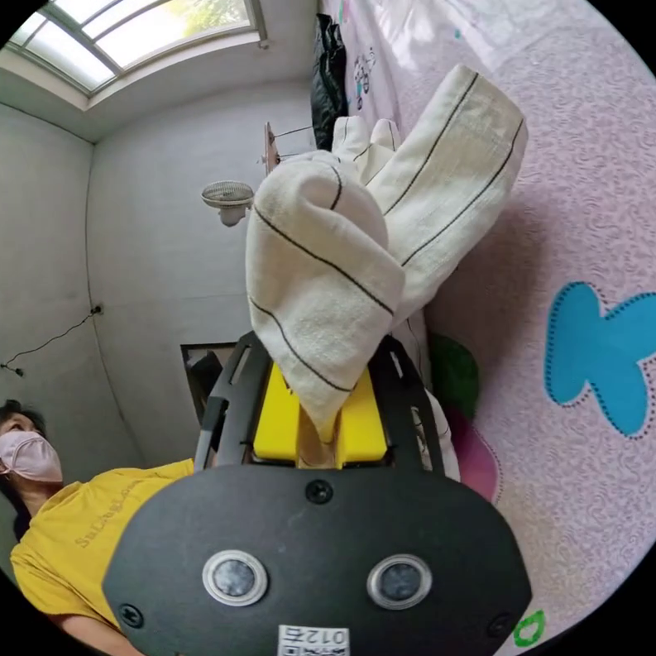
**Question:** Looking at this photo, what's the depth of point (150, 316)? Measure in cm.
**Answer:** About 180.4 cm.

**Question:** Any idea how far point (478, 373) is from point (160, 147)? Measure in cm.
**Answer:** About 267.7 cm.

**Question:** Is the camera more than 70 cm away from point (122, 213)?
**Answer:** Yes.

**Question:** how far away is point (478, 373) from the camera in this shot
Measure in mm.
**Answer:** About 145 mm.

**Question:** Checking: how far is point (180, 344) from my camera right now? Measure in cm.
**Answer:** About 194.4 cm.

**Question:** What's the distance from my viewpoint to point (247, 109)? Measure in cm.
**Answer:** About 142.0 cm.

